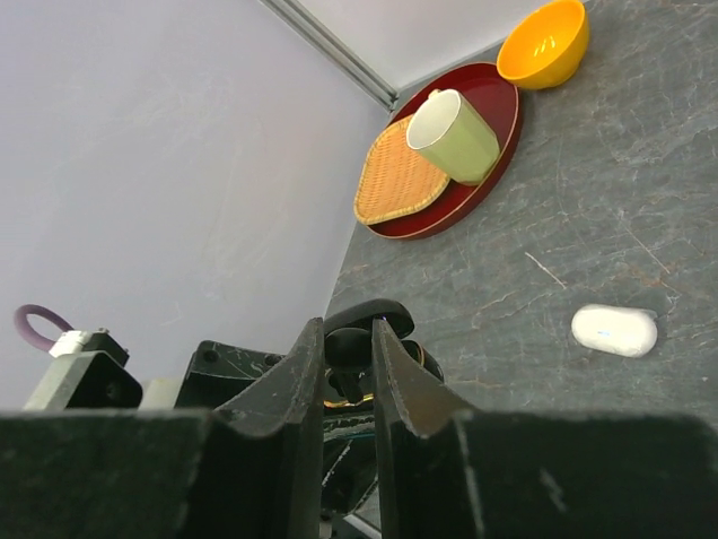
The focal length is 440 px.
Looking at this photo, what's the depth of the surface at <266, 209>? It's roughly 76.1 cm from the lens.
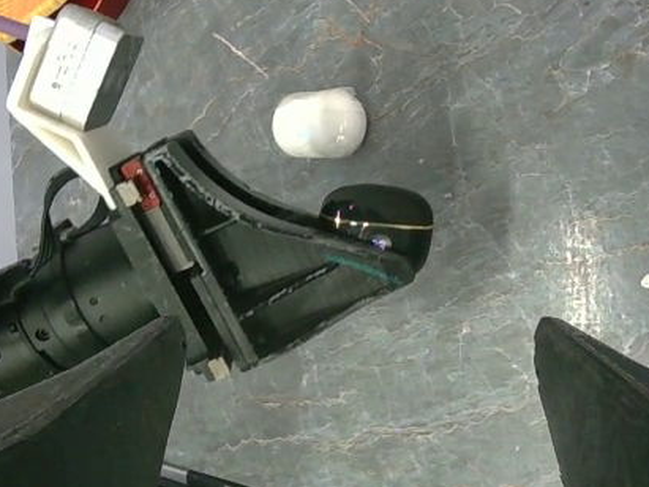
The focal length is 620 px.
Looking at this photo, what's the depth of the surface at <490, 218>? It's roughly 32.0 cm from the lens.
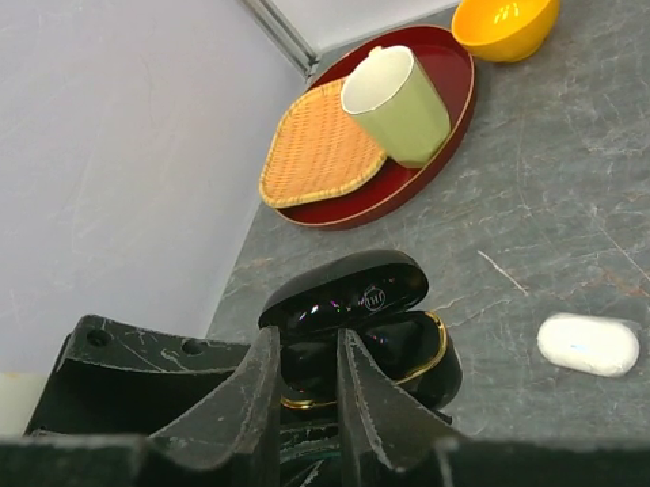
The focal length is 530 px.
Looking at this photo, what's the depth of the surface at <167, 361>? It's roughly 17.9 cm from the lens.
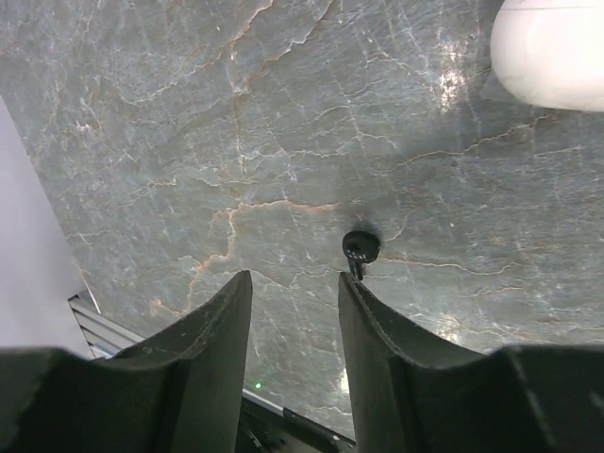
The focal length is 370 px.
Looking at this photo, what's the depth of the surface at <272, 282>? It's roughly 23.7 cm from the lens.
